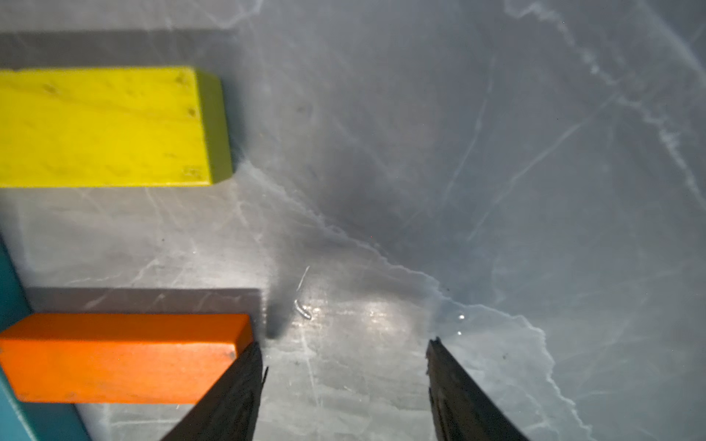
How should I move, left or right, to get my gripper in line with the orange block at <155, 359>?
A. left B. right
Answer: A
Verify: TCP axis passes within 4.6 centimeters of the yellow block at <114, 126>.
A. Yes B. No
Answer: B
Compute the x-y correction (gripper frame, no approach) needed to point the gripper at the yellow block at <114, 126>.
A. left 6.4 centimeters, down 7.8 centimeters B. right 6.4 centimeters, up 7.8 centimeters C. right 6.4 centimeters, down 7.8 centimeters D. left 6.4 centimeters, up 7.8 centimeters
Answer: D
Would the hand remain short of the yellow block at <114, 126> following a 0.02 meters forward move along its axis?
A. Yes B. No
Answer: B
